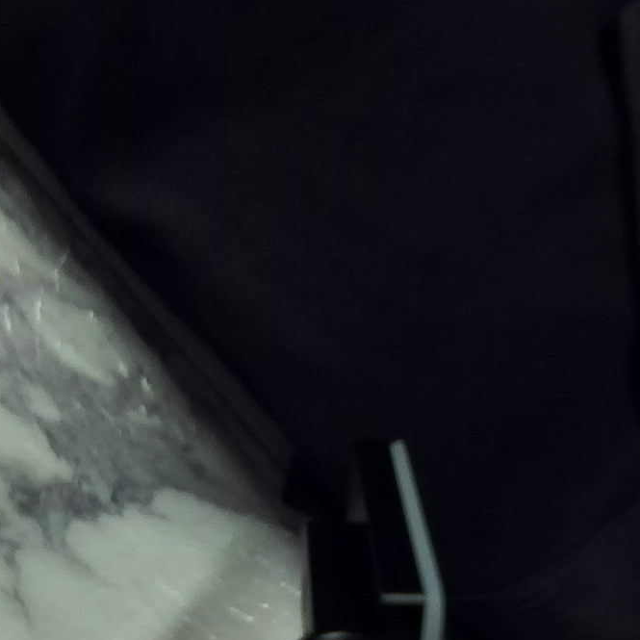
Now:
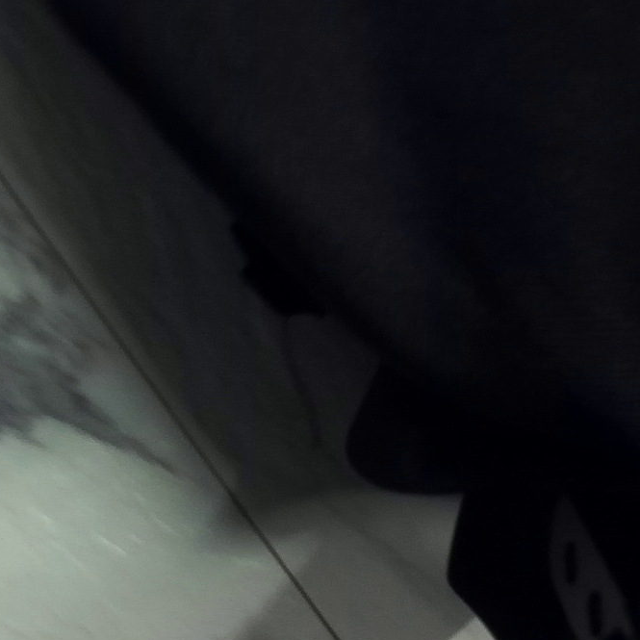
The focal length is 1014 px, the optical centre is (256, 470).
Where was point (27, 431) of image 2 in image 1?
[149, 505]
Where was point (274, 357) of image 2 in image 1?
hidden
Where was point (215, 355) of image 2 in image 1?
hidden
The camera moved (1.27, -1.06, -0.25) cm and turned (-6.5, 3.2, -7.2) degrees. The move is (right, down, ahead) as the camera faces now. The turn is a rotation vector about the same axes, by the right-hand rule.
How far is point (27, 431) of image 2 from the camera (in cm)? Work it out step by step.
Match in image 1: (149, 505)
Lens distortion: small
Without the rotation = (149, 505) rotated by (6.5, -3.2, 7.2) degrees = (95, 372)
Disparity in x = 95 - 27 = 68 px
Pixels from centre = 95 - 256 = -161 px
Depth = (focal length * move right - pixels from centre * move ahead) / disparity = (1014 * 1.27 - (-161) * (-0.25)) / 68 = (1287.78 - 40.25) / 68 = 1247.53 / 68 = 18.3 cm
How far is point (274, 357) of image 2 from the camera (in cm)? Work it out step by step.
Match in image 1: hidden, so can't triangulate
Depth ≈ 20.3 cm
